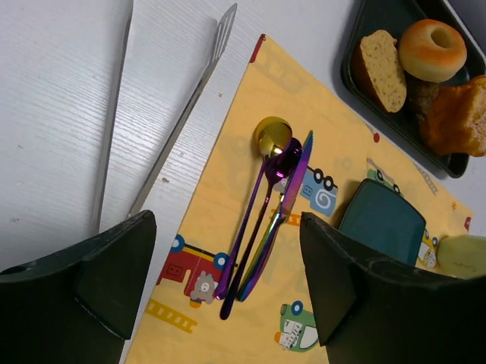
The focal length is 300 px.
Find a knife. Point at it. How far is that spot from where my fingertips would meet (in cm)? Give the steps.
Where the fingertips would meet: at (226, 218), depth ≈ 14.9 cm
Knife: at (281, 216), depth ≈ 34.7 cm
Forward = object depth − fingertip depth = 34.7 − 14.9 = 19.8 cm
Right of the fingertips ≈ 5.7 cm
Down from the fingertips ≈ 2.0 cm
Distance = √(forward² + right² + down²) = √(19.8² + 5.7² + 2.0²) = 20.7 cm
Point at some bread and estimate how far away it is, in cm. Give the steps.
Pixel: (378, 75)
Edge pixels: (369, 35), (387, 111)
Size in pixels = √((387 − 369)² + (111 − 35)²) = 78 px
Physical size ≈ 10.3 cm
Distance = focal length × physical size / size in pixels = 300 × 10.3 / 78 = 39.6 cm
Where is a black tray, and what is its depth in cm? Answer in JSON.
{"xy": [392, 15], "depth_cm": 44.4}
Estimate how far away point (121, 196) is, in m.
0.262
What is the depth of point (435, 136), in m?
0.473
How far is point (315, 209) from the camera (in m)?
0.375
